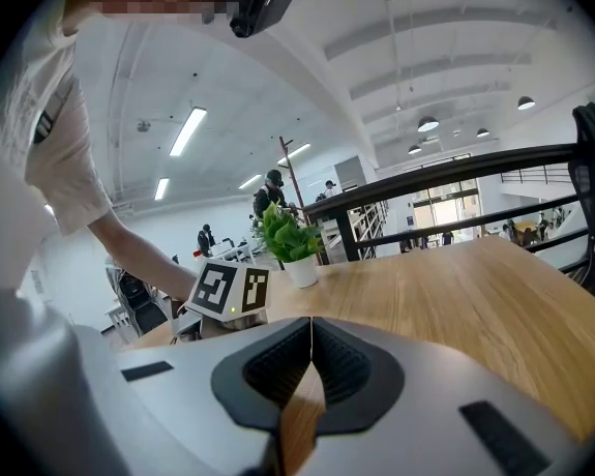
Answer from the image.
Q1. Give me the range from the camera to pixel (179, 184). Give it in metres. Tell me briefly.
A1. The camera is separated from pixel (179, 184) by 5.009 metres.

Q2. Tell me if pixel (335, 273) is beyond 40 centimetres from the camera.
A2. yes

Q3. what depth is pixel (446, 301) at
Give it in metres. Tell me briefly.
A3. The z-distance from the camera to pixel (446, 301) is 0.200 metres.

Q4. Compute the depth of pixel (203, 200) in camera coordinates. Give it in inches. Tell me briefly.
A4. Seen from the camera, pixel (203, 200) lies at a depth of 227.7 inches.

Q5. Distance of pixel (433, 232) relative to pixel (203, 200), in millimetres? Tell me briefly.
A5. As the crow flies, pixel (203, 200) to pixel (433, 232) is 6993 millimetres.

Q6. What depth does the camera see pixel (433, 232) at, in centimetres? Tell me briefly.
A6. Looking through the camera, pixel (433, 232) is about 49.6 centimetres away.

